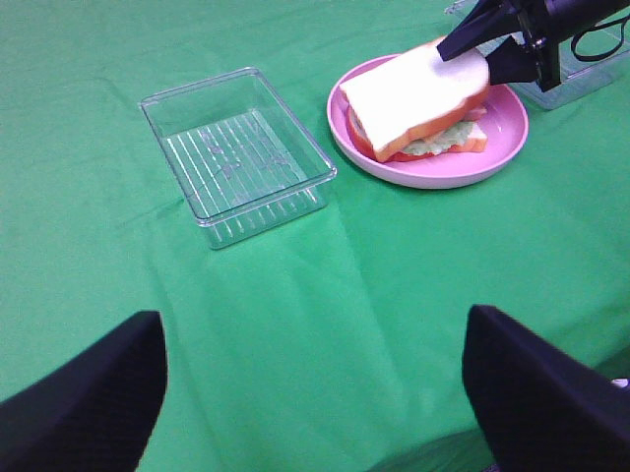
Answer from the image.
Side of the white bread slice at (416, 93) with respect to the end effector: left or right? right
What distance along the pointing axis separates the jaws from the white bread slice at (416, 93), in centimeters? 39.0cm
